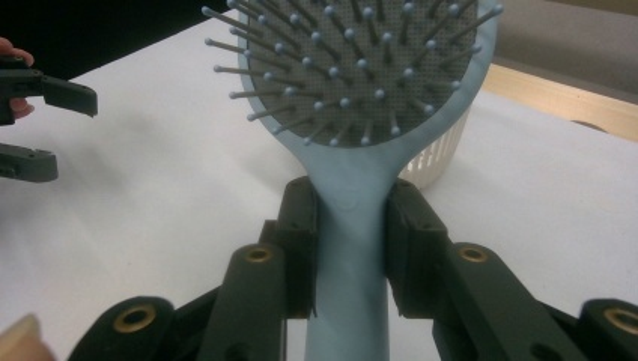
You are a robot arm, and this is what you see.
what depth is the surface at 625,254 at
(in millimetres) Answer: 216 mm
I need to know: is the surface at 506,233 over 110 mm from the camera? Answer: yes
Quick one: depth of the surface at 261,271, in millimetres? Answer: 65 mm
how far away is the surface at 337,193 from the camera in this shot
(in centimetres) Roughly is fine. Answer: 9 cm
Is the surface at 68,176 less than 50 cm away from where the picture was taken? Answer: yes
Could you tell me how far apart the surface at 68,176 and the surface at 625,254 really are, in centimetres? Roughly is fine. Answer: 47 cm
